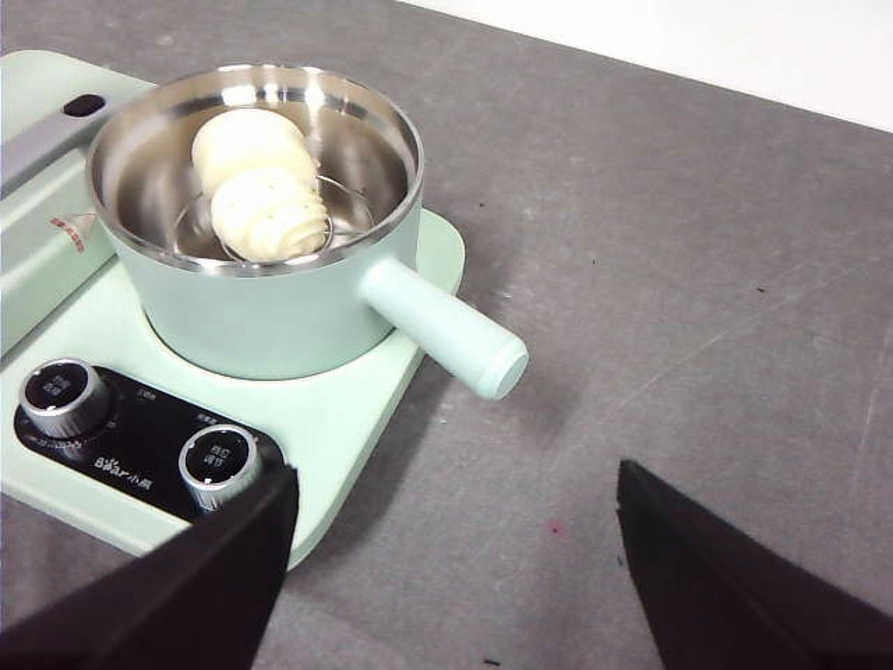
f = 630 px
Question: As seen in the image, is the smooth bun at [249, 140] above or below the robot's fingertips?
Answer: Above

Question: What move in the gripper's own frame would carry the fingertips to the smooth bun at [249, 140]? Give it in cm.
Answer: Left by 11.1 centimetres / up by 4.6 centimetres / forward by 24.4 centimetres

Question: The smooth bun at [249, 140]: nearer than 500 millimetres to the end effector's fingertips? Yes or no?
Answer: Yes

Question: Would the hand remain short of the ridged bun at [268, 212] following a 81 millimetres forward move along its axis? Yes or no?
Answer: Yes

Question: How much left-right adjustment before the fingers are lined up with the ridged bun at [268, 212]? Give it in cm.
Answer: Left by 9.2 centimetres

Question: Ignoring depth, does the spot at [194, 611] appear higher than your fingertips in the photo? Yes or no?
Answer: No

